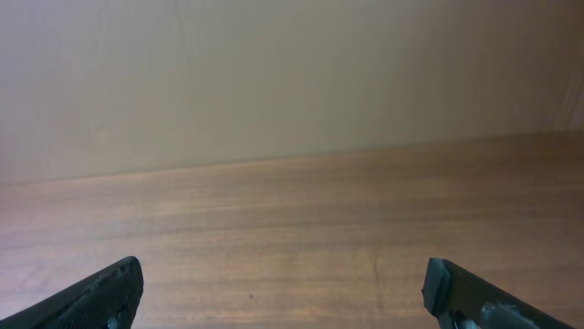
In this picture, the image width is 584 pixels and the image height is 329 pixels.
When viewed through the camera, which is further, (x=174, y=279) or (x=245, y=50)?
(x=245, y=50)

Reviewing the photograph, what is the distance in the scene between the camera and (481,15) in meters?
0.52

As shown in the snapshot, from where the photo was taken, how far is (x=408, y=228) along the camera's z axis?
409mm

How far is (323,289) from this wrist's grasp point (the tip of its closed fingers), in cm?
26.9

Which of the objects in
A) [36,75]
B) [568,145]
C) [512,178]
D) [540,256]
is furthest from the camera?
[36,75]

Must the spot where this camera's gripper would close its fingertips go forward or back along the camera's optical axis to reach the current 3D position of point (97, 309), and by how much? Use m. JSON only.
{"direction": "back", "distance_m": 0.023}

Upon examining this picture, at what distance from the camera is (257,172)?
0.61m

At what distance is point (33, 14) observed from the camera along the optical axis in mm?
542

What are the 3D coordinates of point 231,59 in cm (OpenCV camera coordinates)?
(-11.0, -20.0, 56.8)

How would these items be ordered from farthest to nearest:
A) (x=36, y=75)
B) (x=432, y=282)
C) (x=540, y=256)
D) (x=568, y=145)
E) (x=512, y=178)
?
(x=36, y=75)
(x=568, y=145)
(x=512, y=178)
(x=540, y=256)
(x=432, y=282)

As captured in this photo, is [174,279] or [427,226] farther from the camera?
[427,226]

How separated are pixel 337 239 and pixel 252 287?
0.13 meters

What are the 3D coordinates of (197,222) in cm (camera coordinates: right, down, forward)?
(-14.9, 9.6, 48.4)

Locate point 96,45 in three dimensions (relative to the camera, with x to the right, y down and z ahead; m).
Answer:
(-0.370, -0.228, 0.563)

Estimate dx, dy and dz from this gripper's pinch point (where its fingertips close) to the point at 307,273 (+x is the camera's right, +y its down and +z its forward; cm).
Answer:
(2.4, 9.9, 26.6)

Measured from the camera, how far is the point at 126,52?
569mm

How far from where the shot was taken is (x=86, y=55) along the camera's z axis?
0.57 m

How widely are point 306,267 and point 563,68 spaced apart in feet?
1.99

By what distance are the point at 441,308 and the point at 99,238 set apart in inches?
20.97

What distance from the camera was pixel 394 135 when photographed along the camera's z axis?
2.049 ft

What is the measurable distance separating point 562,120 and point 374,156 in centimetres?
38.5

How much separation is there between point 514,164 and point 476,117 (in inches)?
5.11

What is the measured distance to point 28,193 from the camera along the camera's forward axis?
665 mm

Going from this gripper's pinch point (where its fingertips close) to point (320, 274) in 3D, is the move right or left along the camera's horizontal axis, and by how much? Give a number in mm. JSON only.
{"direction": "right", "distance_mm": 39}

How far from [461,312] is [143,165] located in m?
0.71

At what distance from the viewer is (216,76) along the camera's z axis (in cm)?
58.4
